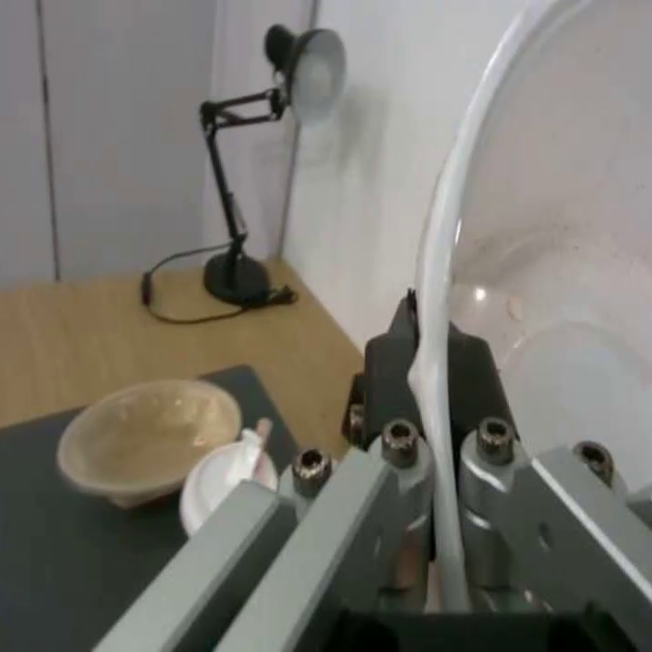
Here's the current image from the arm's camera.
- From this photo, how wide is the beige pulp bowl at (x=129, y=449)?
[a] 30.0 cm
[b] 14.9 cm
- [b] 14.9 cm
